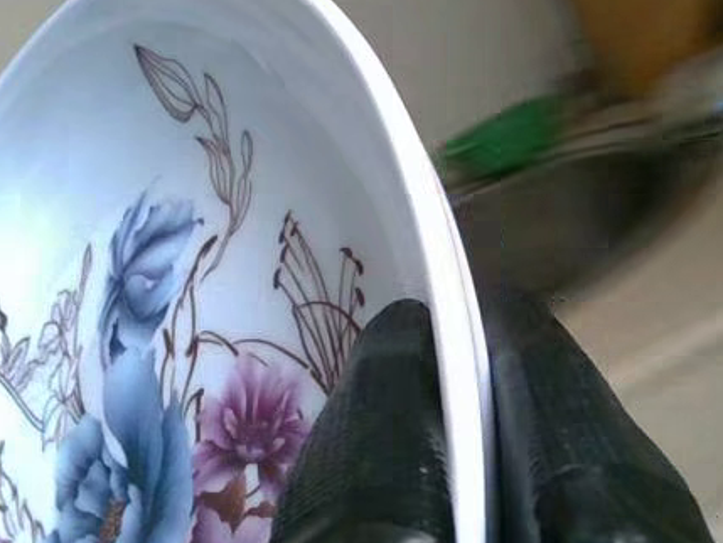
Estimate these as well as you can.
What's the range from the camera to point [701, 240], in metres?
0.318 m
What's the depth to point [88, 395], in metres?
0.165 m
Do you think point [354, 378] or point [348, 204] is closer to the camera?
point [354, 378]
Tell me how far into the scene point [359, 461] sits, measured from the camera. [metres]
0.061 m
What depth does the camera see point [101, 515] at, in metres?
0.150 m
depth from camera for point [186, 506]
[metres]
0.131 m
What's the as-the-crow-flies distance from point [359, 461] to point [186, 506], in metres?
0.082 m
